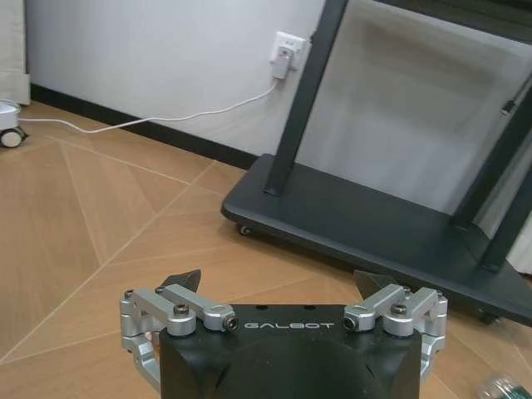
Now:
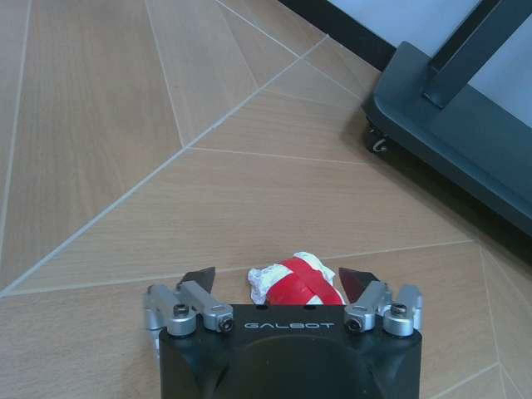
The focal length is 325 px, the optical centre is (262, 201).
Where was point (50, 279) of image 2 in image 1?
[21, 353]
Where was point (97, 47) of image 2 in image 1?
[41, 220]
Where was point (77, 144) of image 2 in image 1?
[32, 280]
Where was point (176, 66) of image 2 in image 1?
[95, 217]
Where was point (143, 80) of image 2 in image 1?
[73, 232]
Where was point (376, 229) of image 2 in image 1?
[241, 283]
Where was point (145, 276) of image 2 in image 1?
[78, 341]
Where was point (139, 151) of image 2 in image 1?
[72, 275]
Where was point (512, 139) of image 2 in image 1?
[342, 199]
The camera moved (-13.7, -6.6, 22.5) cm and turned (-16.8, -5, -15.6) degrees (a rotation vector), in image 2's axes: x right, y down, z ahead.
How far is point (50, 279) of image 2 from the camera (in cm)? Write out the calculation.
Same point in image 1: (21, 353)
Lens distortion: small
Without the rotation = (21, 353) rotated by (16.8, 5, 15.6) degrees = (58, 187)
Shift in y = 187 - 279 = -92 px
Pixels from centre = 187 - 201 = -14 px
Depth = (focal length * move down - pixels from centre * move ahead) / shift = (325 * (-6.6) - (-14) * 22.5) / (-92) = (-2145 - (-315)) / (-92) = -1830 / (-92) = 19.9 cm
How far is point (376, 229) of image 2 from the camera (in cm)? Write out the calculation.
Same point in image 1: (241, 283)
Lens distortion: small
Without the rotation = (241, 283) rotated by (16.8, 5, 15.6) degrees = (262, 182)
Shift in x = 262 - 376 = -114 px
Pixels from centre = 262 - 262 = 0 px
Depth = (focal length * move right - pixels from centre * move ahead) / shift = (325 * (-13.7) - 0 * 22.5) / (-114) = (-4452.5 - 0) / (-114) = -4452.5 / (-114) = 39.1 cm
